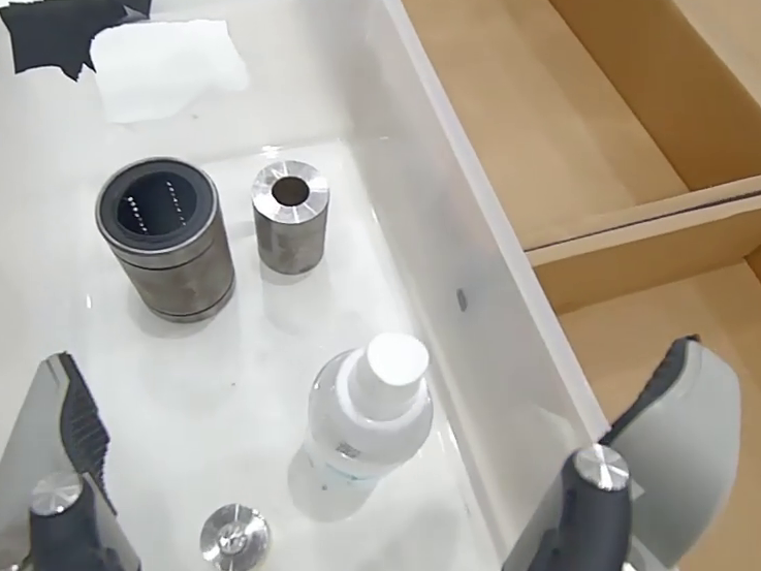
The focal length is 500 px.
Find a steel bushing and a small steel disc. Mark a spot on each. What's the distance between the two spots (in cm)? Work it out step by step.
Steel bushing: pixel (288, 219), depth: about 23.6 cm
Small steel disc: pixel (232, 539), depth: about 22.6 cm
Offset in the image plane: about 15.0 cm
Depth offset = 23.6 - 22.6 = 1.0 cm
Total distance = sqrt(offset in the image plane^2 + depth offset^2) = sqrt(15.0^2 + 1.0^2) = 15.0 cm
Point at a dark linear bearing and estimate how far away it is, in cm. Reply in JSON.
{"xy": [164, 241], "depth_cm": 20.4}
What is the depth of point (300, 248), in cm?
25.7
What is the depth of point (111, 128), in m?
0.269
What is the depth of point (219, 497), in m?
0.233
